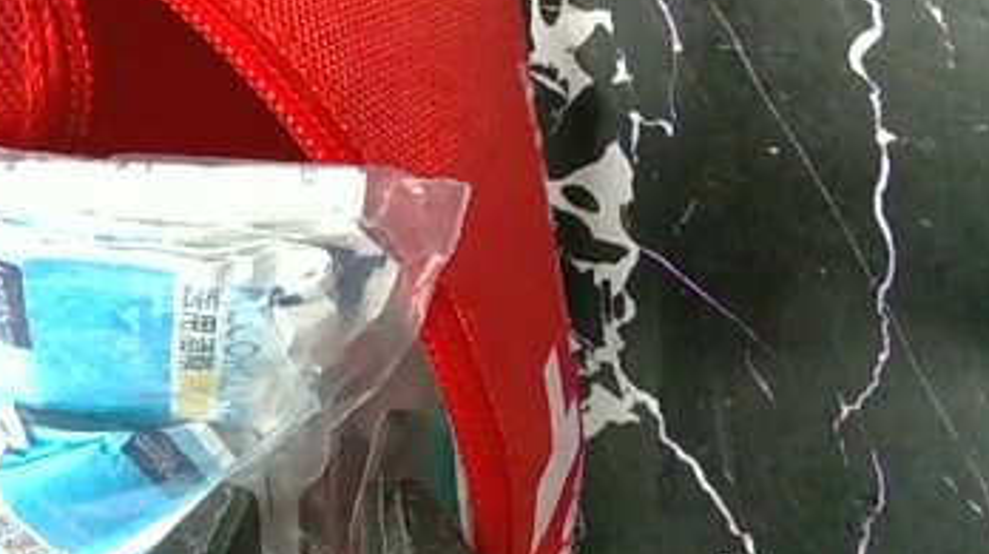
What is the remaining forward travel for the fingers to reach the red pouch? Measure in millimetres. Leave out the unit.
40
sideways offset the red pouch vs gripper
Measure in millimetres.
3 right
